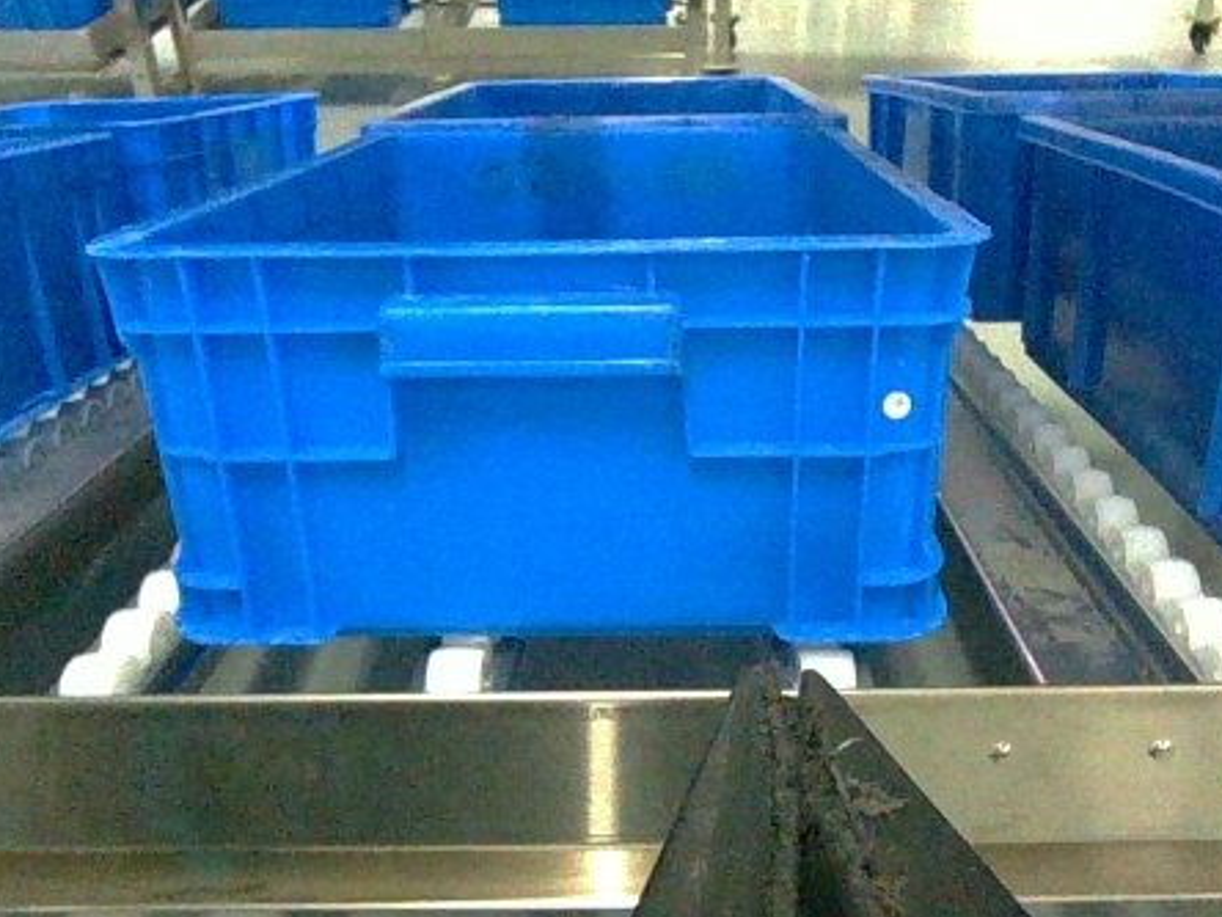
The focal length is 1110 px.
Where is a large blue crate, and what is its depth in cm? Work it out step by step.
Pixel: (488, 378)
Endpoints: (144, 381), (945, 381)
Size in the image = 945 − 144 = 801 px
Physical size ≈ 29.2 cm
Distance from the camera = focal length × physical size / size in the image = 1110 × 29.2 / 801 = 40.5 cm
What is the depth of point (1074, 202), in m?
0.70
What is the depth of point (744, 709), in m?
0.09
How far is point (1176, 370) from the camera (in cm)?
57.8
